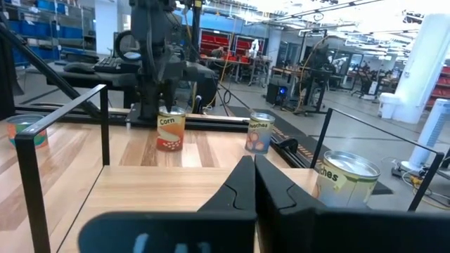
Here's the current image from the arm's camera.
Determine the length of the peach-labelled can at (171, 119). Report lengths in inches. 4.3 inches
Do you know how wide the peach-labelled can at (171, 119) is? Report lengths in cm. 6.6 centimeters
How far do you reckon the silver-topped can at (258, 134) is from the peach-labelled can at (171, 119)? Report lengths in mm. 239 millimeters
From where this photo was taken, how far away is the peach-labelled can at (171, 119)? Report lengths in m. 0.552 meters
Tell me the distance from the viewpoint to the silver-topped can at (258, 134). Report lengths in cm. 63.2 centimeters
